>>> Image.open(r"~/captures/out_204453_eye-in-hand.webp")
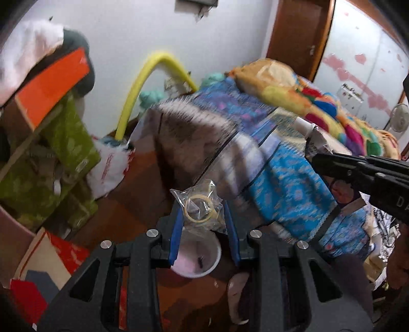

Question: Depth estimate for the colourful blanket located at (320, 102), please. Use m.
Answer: 0.615

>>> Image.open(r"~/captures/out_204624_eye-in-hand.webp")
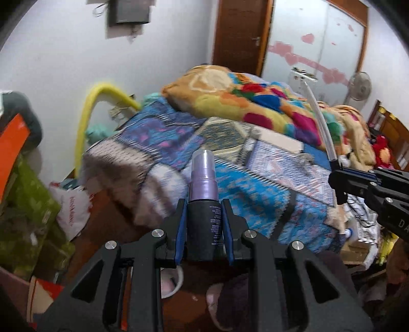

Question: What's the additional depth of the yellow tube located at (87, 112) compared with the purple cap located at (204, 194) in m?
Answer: 0.678

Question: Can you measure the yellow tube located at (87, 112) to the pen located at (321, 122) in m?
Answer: 1.161

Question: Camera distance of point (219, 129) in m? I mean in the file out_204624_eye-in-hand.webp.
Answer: 0.572

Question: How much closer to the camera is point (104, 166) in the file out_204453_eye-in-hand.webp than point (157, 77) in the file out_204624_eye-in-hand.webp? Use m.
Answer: 0.774

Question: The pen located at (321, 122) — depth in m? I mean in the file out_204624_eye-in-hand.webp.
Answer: 0.113

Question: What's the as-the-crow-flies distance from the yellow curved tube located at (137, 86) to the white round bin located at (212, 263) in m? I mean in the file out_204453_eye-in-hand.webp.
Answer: 1.060

